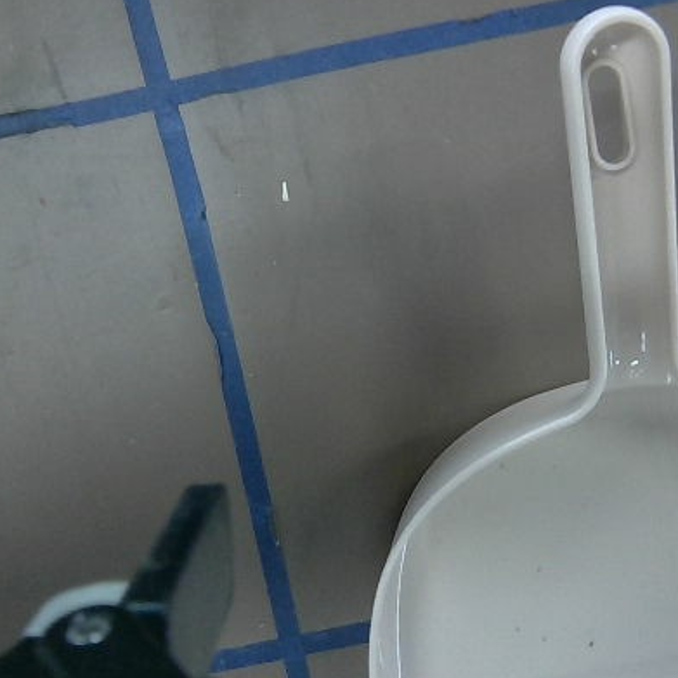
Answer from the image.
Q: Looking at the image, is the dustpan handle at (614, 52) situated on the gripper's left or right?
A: Right.
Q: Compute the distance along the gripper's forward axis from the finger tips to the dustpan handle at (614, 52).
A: 0.193 m.
